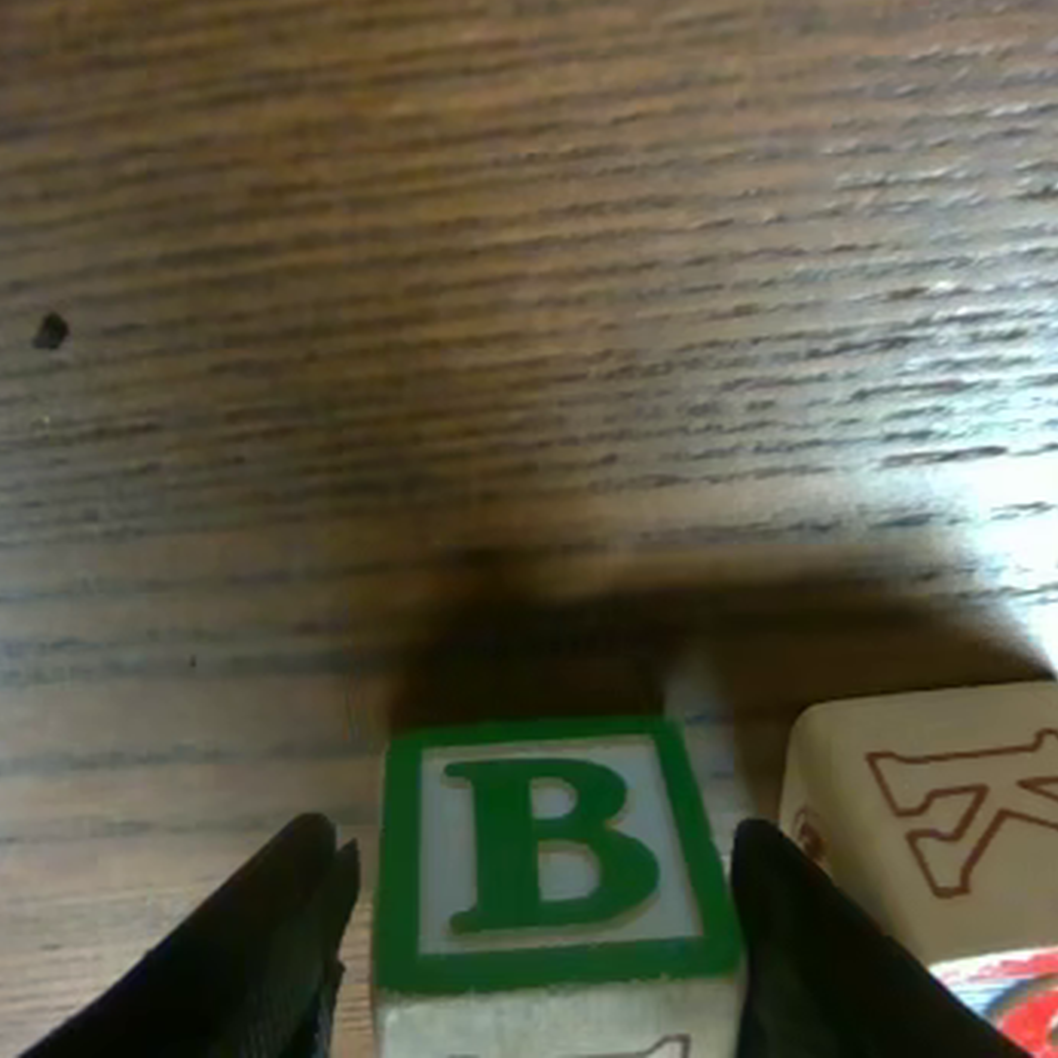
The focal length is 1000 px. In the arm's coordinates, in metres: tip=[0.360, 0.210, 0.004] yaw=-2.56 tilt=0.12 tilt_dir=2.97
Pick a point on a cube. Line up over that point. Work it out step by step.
Cube: at (554, 909)
Going straight down, the gripper lands at: (518, 777)
Offset right in the picture: about 0.002 m
Offset up in the picture: about 0.010 m, after correcting for the viewing angle (in raw pixels, the point is below the landing spot)
Picture right, in the arm's axes = (cos(yaw), sin(yaw)) = (cos(-2.56), sin(-2.56)) = (-0.836, -0.549)
Picture up, in the arm's axes = (-sin(yaw), cos(yaw)) = (0.549, -0.836)
Move = offset right * picture right + offset up * picture up = 0.002 * (-0.836, -0.549) + 0.010 * (0.549, -0.836) = (0.004, -0.009) m
New position = tip + move = (0.360, 0.210) + (0.004, -0.009) = (0.364, 0.201) m
Length of the move = sqrt(0.004^2 + (-0.009)^2) = 0.010 m
Lined up before the move (within 0.02 m)? 0.010 < 0.02, so yes
